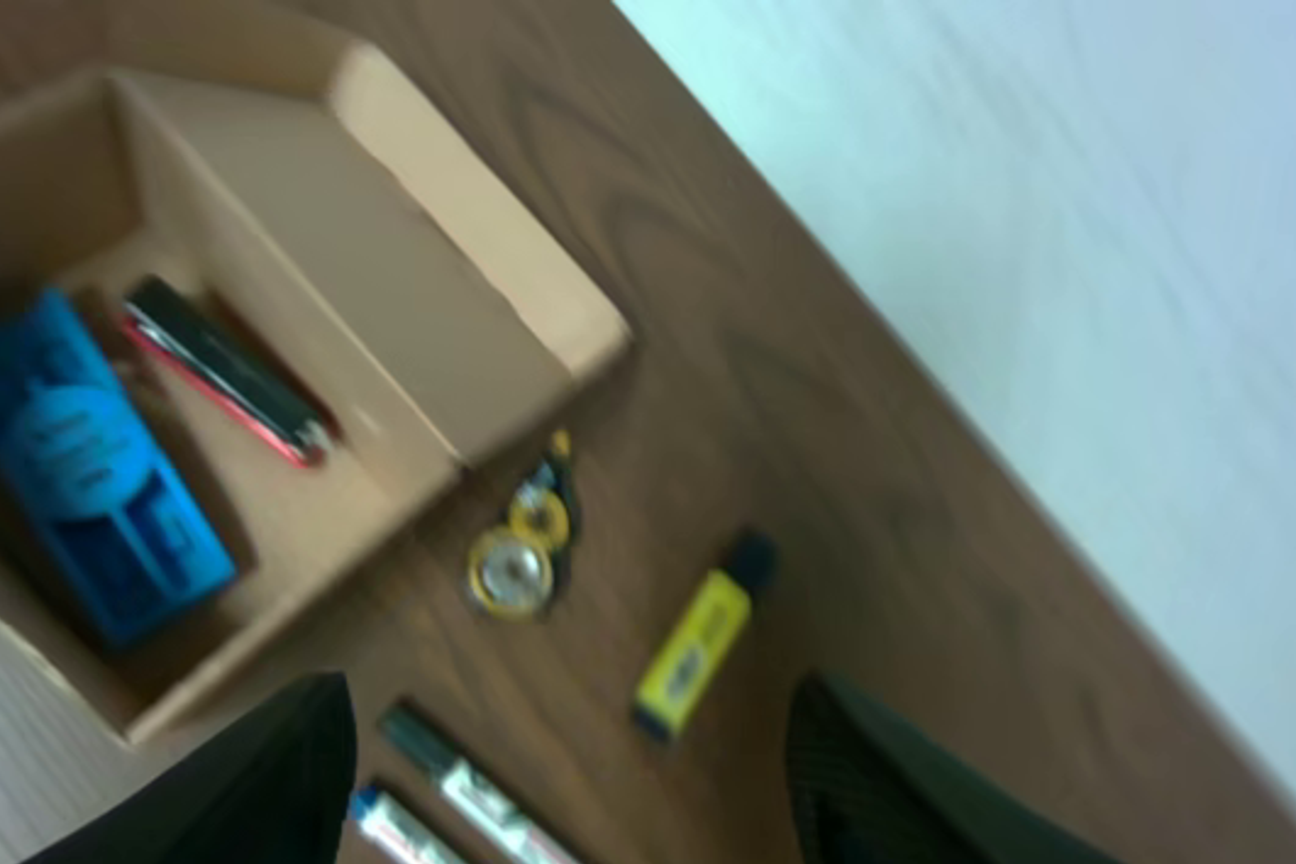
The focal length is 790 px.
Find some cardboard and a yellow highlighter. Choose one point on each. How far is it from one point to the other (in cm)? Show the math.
Cardboard: at (281, 184), depth ~ 31.8 cm
Yellow highlighter: at (677, 679), depth ~ 38.0 cm
Offset across the image ~ 27.6 cm
Depth offset = 38.0 - 31.8 = 6.2 cm
Total distance = sqrt(offset across the image**2 + depth offset**2) = sqrt(27.6**2 + 6.2**2) = 28.3 cm
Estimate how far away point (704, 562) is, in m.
0.42
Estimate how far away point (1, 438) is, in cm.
30.2
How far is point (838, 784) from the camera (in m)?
0.08
